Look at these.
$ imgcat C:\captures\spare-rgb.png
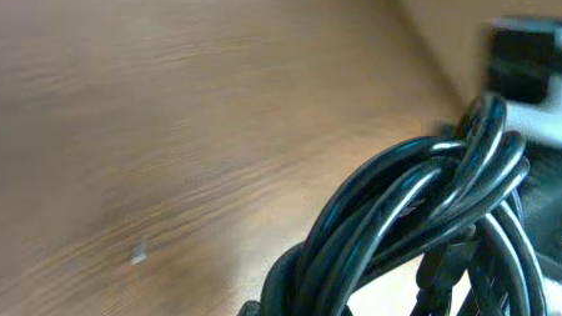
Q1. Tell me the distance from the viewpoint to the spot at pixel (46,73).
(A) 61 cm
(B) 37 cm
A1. B

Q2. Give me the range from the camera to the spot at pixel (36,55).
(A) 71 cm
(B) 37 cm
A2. B

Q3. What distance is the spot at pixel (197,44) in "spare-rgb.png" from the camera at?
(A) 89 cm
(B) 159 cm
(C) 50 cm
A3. C

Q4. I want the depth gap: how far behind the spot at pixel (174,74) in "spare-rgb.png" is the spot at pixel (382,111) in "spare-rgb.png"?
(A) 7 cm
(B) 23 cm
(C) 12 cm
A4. B

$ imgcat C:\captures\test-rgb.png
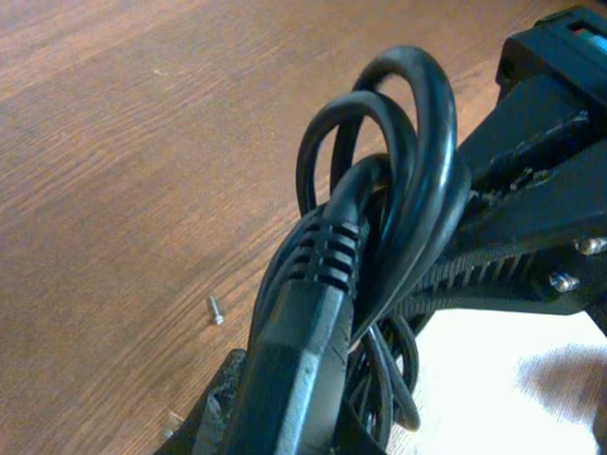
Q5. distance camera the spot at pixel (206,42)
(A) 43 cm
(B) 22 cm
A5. A

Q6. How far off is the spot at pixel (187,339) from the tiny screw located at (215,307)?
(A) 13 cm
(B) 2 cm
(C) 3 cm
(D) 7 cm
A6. C

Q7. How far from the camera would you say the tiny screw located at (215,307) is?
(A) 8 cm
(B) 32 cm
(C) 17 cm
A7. B

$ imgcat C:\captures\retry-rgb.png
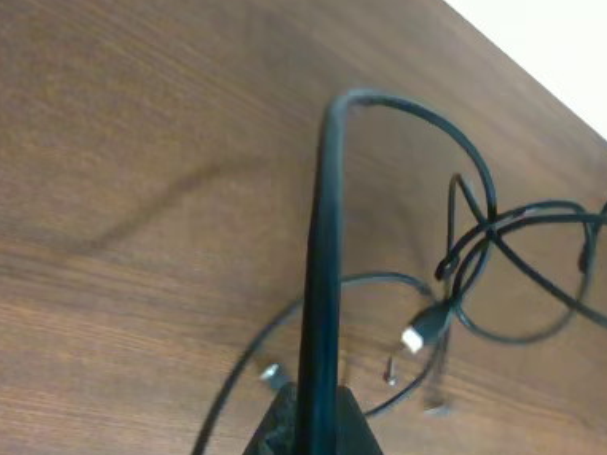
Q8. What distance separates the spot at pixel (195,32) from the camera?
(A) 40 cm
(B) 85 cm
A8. A

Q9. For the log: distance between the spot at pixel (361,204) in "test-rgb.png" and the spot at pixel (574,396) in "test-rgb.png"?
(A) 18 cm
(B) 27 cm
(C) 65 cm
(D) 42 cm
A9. D

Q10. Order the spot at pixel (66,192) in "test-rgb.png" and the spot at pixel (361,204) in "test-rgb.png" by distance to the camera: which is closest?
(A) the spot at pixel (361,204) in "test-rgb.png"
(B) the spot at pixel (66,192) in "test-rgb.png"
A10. A

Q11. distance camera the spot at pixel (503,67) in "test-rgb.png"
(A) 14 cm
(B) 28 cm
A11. A

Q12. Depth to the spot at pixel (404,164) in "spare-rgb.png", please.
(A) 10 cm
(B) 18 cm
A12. A

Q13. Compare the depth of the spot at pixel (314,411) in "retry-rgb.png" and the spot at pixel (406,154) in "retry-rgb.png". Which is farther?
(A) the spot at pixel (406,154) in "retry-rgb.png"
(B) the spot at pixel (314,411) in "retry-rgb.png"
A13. A

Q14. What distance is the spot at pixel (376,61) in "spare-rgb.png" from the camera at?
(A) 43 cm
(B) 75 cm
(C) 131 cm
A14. B

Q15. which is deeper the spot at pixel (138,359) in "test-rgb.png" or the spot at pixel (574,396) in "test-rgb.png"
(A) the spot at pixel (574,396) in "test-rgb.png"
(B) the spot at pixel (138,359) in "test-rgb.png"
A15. A

